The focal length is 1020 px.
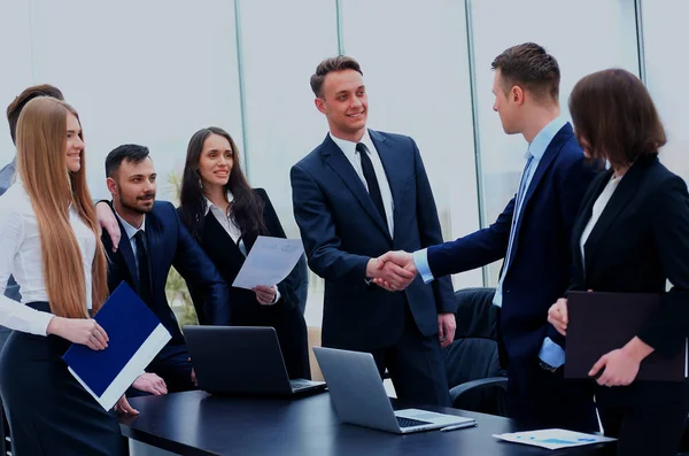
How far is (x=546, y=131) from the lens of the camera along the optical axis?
9.36 ft

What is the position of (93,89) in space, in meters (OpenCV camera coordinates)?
(-1.82, -1.01, 7.39)

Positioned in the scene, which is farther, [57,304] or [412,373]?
[412,373]

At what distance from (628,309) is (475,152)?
5.55 meters

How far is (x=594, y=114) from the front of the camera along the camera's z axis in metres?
2.24

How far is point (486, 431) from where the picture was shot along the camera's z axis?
2.43 meters

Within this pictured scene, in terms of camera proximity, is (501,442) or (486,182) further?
(486,182)

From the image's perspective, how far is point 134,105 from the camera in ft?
25.0

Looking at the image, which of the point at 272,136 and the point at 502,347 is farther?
the point at 272,136

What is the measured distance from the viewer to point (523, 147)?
7113mm

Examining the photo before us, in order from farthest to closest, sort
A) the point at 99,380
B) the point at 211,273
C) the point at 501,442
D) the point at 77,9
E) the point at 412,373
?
the point at 77,9
the point at 211,273
the point at 412,373
the point at 99,380
the point at 501,442

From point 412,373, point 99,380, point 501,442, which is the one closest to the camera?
point 501,442

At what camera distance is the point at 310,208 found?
3.58 metres

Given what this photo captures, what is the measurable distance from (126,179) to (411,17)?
166 inches

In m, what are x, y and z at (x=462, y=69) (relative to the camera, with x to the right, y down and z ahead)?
(0.88, -1.18, 7.58)

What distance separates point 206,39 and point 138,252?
445 cm

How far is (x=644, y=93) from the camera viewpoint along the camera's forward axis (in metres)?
2.22

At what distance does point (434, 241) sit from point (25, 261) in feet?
4.78

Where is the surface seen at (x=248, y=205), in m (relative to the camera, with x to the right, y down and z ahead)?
(-0.40, -0.10, 4.25)

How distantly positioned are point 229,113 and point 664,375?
6.39 meters

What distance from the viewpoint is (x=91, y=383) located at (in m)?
2.74

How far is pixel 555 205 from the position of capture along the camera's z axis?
9.11 feet

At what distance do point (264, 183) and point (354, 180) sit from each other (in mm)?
4880
